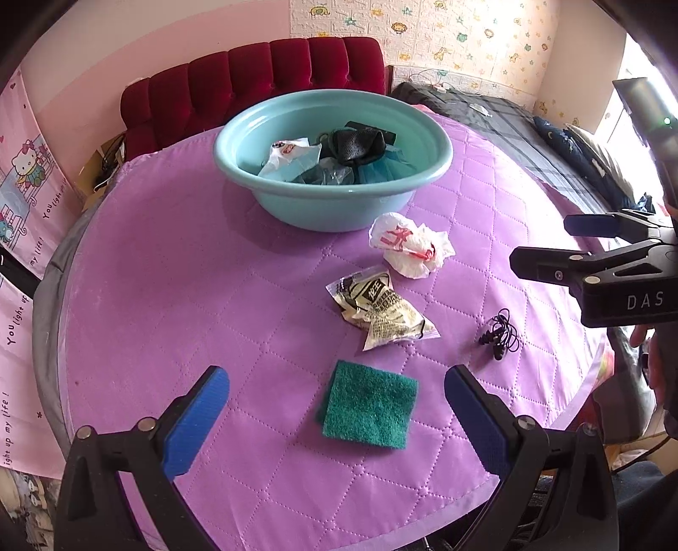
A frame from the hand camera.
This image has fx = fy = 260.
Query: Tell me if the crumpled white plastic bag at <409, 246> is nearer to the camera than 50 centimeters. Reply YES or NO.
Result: YES
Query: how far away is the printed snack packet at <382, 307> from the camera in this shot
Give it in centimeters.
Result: 22.5
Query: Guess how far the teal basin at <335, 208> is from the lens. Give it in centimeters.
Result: 22.4
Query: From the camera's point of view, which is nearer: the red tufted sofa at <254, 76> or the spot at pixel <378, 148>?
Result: spot at pixel <378, 148>
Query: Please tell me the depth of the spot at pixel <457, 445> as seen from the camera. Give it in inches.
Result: 7.2
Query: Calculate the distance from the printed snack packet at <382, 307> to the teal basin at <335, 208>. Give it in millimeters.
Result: 97
